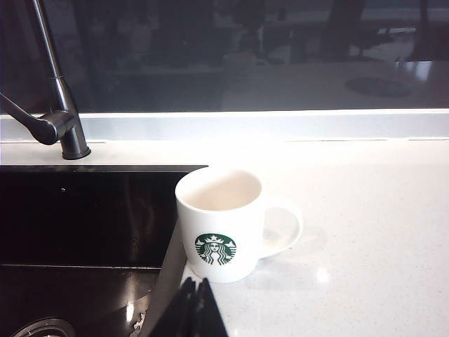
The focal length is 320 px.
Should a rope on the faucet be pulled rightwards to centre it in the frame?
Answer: Yes
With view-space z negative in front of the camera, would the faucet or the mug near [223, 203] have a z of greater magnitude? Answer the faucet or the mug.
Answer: The faucet
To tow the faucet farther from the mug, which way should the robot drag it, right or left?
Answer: Left
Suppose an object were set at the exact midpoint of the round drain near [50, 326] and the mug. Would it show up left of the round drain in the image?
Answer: No
